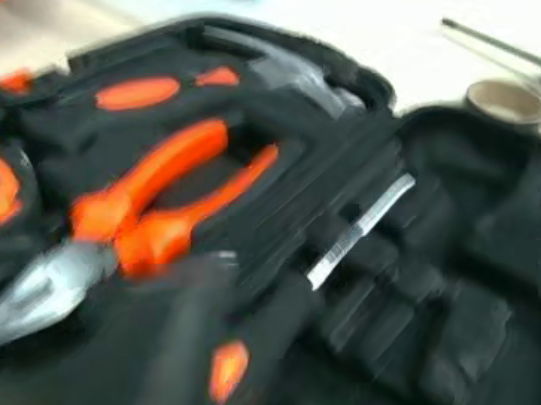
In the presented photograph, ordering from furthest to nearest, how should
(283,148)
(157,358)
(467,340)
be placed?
(283,148) → (467,340) → (157,358)

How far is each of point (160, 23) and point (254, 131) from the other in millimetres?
162

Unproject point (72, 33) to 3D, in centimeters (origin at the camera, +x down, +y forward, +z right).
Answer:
(-10.1, 37.7, -11.7)

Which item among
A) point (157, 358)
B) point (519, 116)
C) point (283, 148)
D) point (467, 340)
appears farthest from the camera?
point (519, 116)

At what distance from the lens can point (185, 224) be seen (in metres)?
0.215

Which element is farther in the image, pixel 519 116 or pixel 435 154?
pixel 519 116

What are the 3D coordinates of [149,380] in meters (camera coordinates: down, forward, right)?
(0.021, 0.069, -0.014)

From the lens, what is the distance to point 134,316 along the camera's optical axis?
3.08 inches

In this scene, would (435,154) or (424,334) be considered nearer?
(424,334)

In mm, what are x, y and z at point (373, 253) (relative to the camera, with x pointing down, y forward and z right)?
(19, 215, 38)

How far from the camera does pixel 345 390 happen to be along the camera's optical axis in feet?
0.583

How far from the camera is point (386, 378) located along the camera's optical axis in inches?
6.98

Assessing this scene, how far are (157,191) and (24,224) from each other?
0.049 meters

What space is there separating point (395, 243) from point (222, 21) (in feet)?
0.619

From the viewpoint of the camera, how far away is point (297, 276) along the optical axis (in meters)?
0.202

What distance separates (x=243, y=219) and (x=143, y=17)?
9.26 inches

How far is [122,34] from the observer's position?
382 millimetres

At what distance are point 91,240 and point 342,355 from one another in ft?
0.305

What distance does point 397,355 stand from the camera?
0.605ft

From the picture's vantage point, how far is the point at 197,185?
0.244 meters

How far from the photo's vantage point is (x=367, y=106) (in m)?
0.310

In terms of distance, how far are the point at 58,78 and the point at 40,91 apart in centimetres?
1.4

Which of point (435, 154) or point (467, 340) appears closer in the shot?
point (467, 340)
